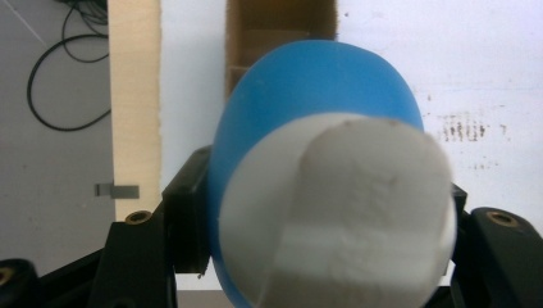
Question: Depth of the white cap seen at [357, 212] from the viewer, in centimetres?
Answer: Approximately 5.9 centimetres

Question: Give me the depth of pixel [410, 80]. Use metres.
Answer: Approximately 0.411 metres

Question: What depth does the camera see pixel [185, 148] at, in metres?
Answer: Approximately 0.418 metres

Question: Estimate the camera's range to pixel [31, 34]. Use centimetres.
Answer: Approximately 104.9 centimetres

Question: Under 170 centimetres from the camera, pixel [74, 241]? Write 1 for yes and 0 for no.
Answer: 1

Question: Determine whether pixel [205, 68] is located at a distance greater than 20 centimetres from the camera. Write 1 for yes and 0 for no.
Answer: 1

